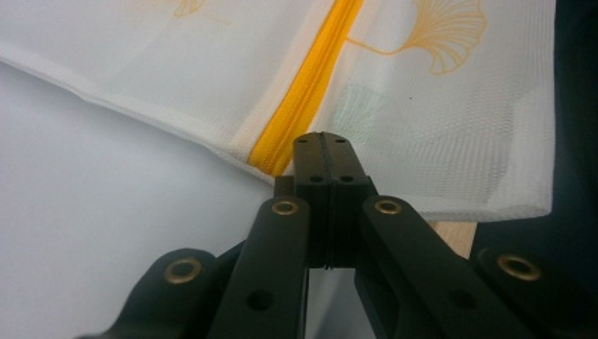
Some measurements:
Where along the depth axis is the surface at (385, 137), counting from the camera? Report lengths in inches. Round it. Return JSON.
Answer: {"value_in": 4}
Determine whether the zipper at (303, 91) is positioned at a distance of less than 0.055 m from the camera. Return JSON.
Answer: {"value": false}
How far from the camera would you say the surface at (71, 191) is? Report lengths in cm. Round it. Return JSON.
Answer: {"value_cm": 11}
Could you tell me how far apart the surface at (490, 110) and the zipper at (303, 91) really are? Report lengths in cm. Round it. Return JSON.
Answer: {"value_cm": 7}
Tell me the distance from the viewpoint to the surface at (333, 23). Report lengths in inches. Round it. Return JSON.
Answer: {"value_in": 5}
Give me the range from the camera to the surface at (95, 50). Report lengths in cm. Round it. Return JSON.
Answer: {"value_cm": 13}
